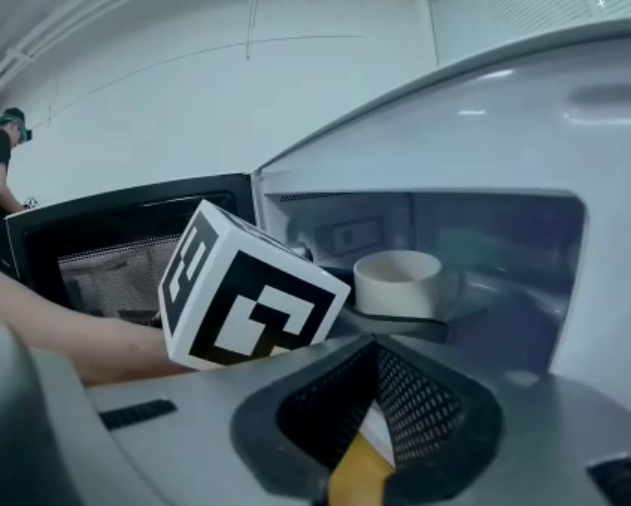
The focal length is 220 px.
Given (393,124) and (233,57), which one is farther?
(233,57)

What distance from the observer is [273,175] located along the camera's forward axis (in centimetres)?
21.8

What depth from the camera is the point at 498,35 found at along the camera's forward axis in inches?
20.78

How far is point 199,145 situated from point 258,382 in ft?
6.561

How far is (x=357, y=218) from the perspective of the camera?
1.225ft

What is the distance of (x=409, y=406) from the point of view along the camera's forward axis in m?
0.077

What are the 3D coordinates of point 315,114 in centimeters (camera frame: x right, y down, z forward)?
(-4.1, -102.6, 152.3)

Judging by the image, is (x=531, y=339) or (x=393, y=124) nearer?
(x=393, y=124)

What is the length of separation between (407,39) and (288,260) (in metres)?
2.203

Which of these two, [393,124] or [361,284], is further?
[361,284]

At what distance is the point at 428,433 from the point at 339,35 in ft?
7.175

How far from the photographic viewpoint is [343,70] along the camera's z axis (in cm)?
141.3

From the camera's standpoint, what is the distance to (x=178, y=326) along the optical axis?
0.097 metres

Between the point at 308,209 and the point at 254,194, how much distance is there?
0.248ft

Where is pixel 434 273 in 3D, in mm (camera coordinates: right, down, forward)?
(100, 20, 174)

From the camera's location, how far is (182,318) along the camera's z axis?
0.095 metres

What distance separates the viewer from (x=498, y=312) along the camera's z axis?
0.240m
